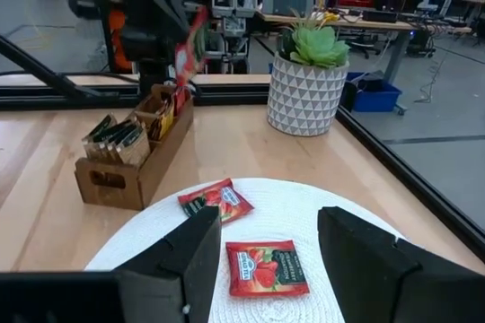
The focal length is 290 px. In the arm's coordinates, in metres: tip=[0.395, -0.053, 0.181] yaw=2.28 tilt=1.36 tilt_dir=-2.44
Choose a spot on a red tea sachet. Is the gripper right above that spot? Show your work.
Red tea sachet: pixel (267, 273)
Spot straight below the gripper: below the picture
Error right in the picture: about 0.024 m
Error up in the picture: about 0.099 m
Picture right, in the arm's axes = (cos(yaw), sin(yaw)) = (cos(2.28), sin(2.28)) = (-0.651, 0.759)
Picture up, in the arm's axes = (-sin(yaw), cos(yaw)) = (-0.759, -0.651)
Move = error right * picture right + error up * picture up = 0.024 * (-0.651, 0.759) + 0.099 * (-0.759, -0.651) = (-0.091, -0.046) m
Goal = tip + move = (0.395, -0.053) + (-0.091, -0.046) = (0.304, -0.099) m
Length of the move = sqrt((-0.091)^2 + (-0.046)^2) = 0.102 m
Lined up (within 0.02 m)? 0.102 >= 0.02, so no
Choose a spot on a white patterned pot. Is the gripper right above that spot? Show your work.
White patterned pot: pixel (306, 86)
Spot straight below the gripper: below the picture
Error right in the picture: about 0.098 m
Error up in the picture: about 0.380 m
Picture right, in the arm's axes = (cos(yaw), sin(yaw)) = (cos(2.28), sin(2.28)) = (-0.651, 0.759)
Picture up, in the arm's axes = (-sin(yaw), cos(yaw)) = (-0.759, -0.651)
Move = error right * picture right + error up * picture up = 0.098 * (-0.651, 0.759) + 0.380 * (-0.759, -0.651) = (-0.352, -0.173) m
Goal = tip + move = (0.395, -0.053) + (-0.352, -0.173) = (0.043, -0.226) m
Length of the move = sqrt((-0.352)^2 + (-0.173)^2) = 0.392 m
Lined up (within 0.02 m)? 0.392 >= 0.02, so no
